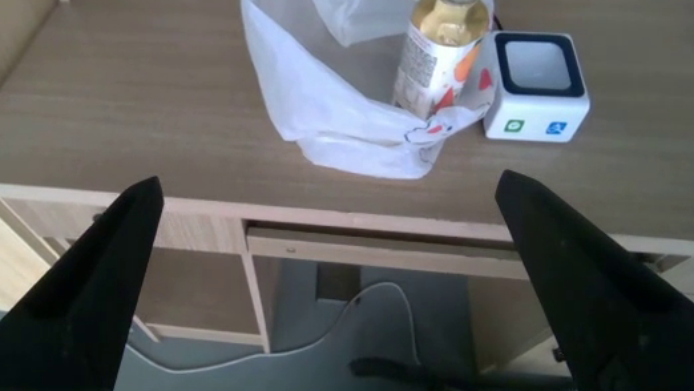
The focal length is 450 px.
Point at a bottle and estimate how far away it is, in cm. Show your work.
Position in the image: (451, 21)
Endpoints: (412, 22), (477, 48)
Apparent size = √((477 − 412)² + (48 − 22)²) = 70 px
Real size ≈ 6.4 cm
Depth = focal length × real size ÷ apparent size = 450 × 6.4 ÷ 70 = 41.1 cm
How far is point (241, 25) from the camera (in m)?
0.608
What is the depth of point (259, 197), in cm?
44.8
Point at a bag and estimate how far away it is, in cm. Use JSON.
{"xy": [327, 7], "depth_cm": 54.3}
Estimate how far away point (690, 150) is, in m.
0.486
